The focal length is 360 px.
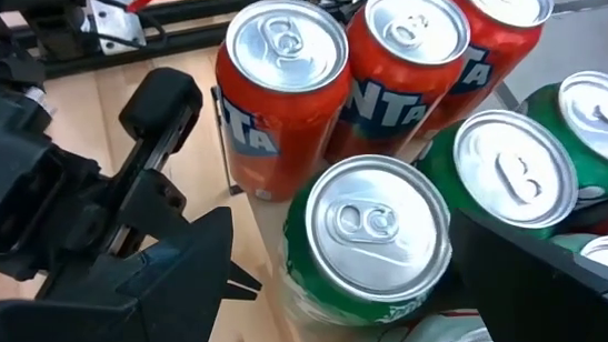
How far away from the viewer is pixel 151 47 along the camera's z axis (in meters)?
0.461

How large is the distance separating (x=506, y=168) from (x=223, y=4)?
1.545 feet

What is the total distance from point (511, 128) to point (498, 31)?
69mm

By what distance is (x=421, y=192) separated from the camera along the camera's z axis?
13.6cm

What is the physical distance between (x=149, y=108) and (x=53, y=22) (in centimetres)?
29.7

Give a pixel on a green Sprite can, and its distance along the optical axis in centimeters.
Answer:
[369, 247], 12.6 centimeters

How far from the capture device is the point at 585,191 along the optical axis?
0.538ft

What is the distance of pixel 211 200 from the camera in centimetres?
40.1

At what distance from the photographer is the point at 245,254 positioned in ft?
1.249

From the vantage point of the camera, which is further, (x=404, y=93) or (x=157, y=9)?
(x=157, y=9)

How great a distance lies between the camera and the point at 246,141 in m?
0.181

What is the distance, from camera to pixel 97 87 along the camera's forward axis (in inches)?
17.50

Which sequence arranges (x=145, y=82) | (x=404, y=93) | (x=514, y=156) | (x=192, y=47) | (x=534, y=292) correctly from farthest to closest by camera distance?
(x=192, y=47)
(x=145, y=82)
(x=404, y=93)
(x=514, y=156)
(x=534, y=292)

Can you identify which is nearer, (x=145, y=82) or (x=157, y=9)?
(x=145, y=82)

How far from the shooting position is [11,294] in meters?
0.341

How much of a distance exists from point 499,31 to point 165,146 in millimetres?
195

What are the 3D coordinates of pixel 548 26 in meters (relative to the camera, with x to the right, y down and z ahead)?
(1.324, -0.785, 1.868)

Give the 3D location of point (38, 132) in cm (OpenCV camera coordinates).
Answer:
(-10.4, -1.5, 14.4)
